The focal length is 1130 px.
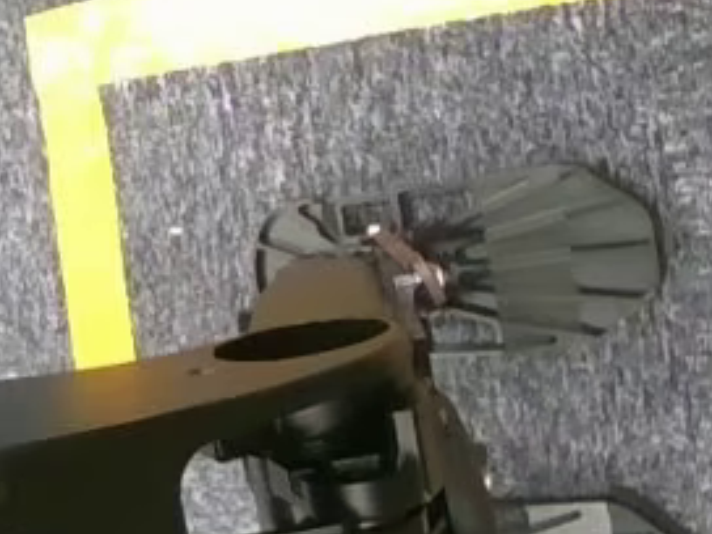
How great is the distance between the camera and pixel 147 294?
815mm

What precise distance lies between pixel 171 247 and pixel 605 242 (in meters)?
0.298

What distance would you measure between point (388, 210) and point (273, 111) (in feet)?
0.342

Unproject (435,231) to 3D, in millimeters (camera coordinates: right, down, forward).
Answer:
(42, -20, 678)

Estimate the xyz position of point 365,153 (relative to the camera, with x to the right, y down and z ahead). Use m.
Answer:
(0.002, -0.070, 0.714)

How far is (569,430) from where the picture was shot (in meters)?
0.691

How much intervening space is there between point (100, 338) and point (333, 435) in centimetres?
58.6

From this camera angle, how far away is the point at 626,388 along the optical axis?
0.672 metres

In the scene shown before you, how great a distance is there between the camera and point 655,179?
64.4 cm

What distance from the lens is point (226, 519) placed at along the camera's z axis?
32.66 inches

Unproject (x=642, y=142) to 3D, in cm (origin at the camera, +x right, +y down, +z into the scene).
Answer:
(14.5, -6.6, 64.3)

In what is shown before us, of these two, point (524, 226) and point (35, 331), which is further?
point (35, 331)

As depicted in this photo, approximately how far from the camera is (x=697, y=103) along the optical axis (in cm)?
62.8

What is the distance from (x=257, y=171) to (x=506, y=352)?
200 millimetres

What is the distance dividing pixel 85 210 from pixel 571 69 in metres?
0.366

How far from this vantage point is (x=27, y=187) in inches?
33.40

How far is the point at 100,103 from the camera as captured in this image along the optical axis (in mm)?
801

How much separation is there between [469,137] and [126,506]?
48.0 cm

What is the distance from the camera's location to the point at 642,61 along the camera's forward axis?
0.635m
